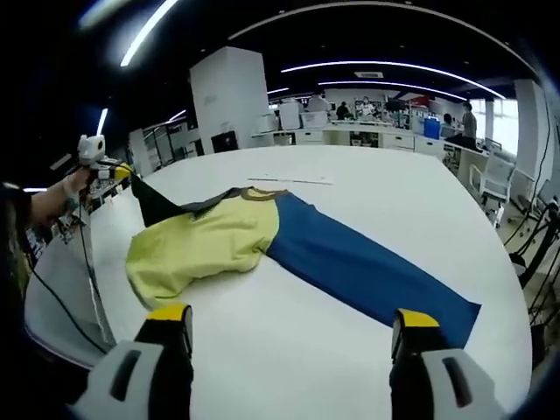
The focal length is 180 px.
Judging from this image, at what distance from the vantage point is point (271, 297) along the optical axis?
0.669 ft

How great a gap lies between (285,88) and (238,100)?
11.417ft

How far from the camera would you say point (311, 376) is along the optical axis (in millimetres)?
120

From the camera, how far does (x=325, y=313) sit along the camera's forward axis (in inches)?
6.99

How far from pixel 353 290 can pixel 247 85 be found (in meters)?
3.53

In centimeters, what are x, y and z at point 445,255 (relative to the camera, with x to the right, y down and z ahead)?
(23.8, 5.0, 20.5)

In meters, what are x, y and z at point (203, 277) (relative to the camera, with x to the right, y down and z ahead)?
(-0.127, 0.080, 0.241)

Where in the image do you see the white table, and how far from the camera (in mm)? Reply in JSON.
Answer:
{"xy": [350, 350], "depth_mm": 137}

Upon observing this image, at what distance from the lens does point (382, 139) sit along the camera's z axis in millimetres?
1842

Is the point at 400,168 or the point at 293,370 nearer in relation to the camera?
the point at 293,370

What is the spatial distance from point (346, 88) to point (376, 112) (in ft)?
4.05

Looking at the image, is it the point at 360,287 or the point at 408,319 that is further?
the point at 360,287

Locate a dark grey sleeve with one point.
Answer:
[157,204]

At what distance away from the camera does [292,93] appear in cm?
498.4

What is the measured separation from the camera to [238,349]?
149 millimetres

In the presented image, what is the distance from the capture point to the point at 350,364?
0.12 metres

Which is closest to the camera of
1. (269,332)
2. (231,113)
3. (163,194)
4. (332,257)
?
(269,332)

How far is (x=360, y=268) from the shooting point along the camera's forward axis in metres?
0.22

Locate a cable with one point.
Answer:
(64, 308)

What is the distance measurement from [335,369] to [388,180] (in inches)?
19.40
